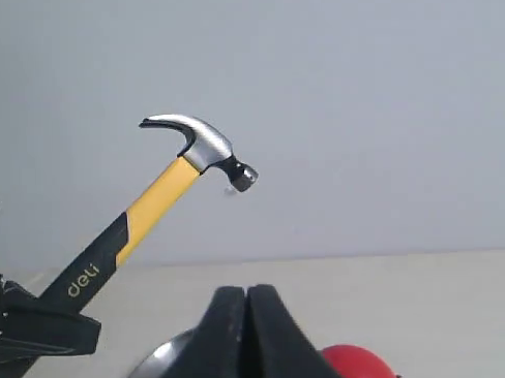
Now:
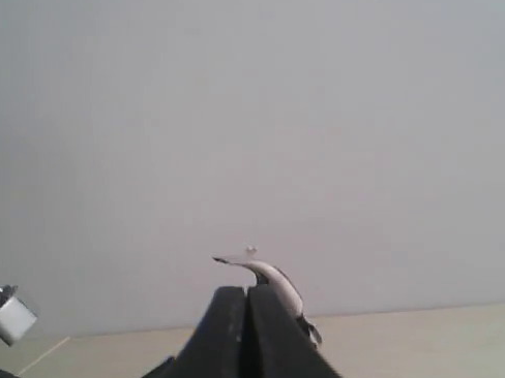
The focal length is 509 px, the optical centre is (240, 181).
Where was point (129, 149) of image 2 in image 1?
[100, 82]
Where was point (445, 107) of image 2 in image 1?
[443, 48]
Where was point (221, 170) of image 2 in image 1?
[201, 109]
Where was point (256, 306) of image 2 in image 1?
on the gripper
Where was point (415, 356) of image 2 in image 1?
[395, 303]
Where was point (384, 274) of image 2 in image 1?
[366, 218]
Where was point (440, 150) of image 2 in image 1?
[433, 94]
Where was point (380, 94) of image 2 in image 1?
[374, 31]
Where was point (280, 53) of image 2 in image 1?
out of view
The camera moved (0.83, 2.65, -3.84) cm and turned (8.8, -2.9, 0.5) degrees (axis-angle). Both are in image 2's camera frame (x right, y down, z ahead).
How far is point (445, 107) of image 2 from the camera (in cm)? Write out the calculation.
In image 1: (443, 48)
Lens distortion: small
Without the rotation = (443, 48) rotated by (-8.8, 2.9, -0.5) degrees = (466, 125)
Parallax in x = 466 - 445 = 21 px
Pixels from centre = 466 - 240 = 226 px
Depth = (focal length * move right - pixels from centre * move ahead) / parallax = (509 * 0.83 - 226 * (-3.84)) / 21 = (422.47 - (-867.84)) / 21 = 1290.31 / 21 = 61.4 cm
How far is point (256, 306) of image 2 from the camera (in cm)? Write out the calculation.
In image 1: it moves with the camera, so can't triangulate
Estimated depth ~ 10.3 cm
